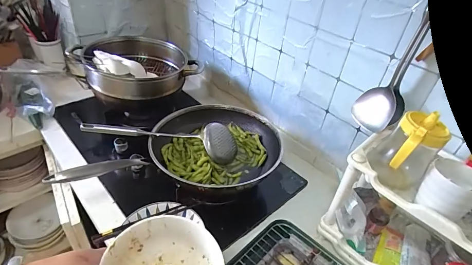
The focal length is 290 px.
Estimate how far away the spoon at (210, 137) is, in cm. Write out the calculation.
Edge pixels: (80, 122), (232, 159)
Real span across the view ≈ 41.2 cm
Span in the image = √((232 − 80)² + (159 − 122)²) = 156 px
Depth = focal length × real span / span in the image = 290 × 41.2 / 156 = 76.6 cm
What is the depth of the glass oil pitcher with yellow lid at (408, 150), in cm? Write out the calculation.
Edge pixels: (439, 115), (378, 179)
Real span across the view ≈ 16.3 cm
Span in the image = √((439 − 378)² + (179 − 115)²) = 88 px
Depth = focal length × real span / span in the image = 290 × 16.3 / 88 = 53.7 cm
